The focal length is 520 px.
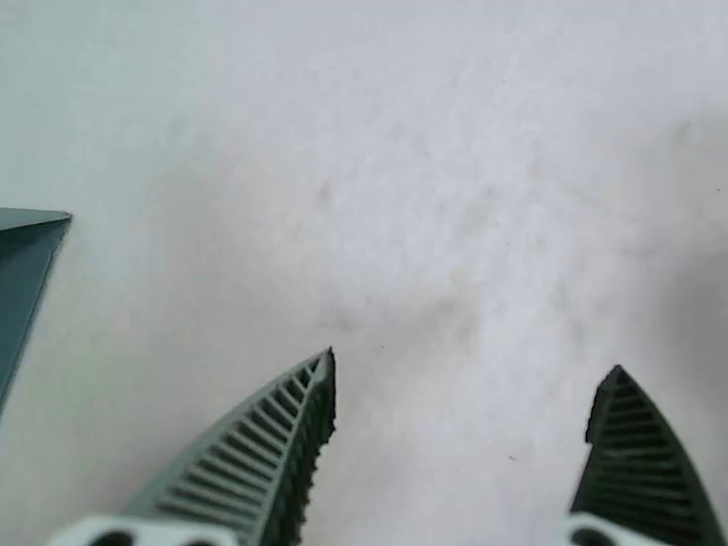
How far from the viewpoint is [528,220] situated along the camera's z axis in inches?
6.82

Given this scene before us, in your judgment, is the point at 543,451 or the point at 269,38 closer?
the point at 543,451

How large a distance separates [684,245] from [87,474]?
0.203m

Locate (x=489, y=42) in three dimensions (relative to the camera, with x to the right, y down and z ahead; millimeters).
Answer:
(51, -83, 194)

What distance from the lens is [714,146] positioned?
0.173 meters

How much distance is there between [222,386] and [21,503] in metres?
0.073

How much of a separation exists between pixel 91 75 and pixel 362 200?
4.82 inches

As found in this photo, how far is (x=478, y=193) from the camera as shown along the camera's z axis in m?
0.178

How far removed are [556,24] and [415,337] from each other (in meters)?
0.128

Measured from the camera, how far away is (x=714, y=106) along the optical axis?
177 mm

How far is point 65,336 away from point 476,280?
140 millimetres

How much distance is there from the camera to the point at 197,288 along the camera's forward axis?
178 millimetres

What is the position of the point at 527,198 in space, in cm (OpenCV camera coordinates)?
(5.9, -2.3, 17.5)

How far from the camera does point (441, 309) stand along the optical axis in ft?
0.550

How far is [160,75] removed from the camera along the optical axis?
204mm

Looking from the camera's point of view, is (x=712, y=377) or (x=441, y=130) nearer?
(x=712, y=377)

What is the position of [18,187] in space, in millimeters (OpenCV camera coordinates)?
(-126, -30, 196)

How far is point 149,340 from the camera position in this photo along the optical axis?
0.174 m

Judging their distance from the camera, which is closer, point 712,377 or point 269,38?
point 712,377

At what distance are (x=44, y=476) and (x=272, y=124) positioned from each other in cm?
14.0

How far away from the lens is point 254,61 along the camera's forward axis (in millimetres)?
202
